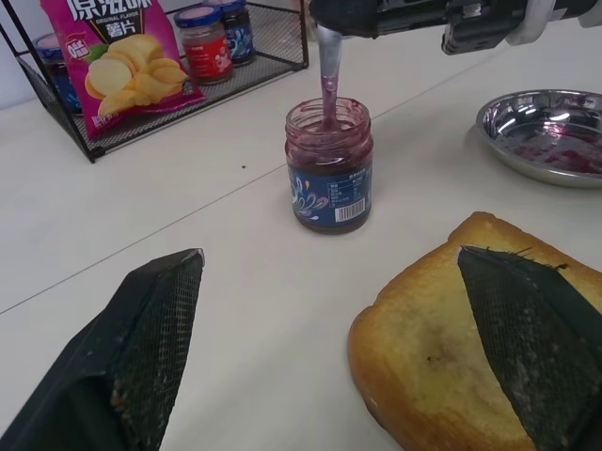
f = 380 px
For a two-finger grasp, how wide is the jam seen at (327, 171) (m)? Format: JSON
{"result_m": 0.053}

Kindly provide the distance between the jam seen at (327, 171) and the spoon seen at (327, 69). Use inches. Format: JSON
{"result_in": 2.4}

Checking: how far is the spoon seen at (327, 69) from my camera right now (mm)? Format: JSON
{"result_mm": 224}

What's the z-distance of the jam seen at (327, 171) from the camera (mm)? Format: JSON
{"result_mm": 228}

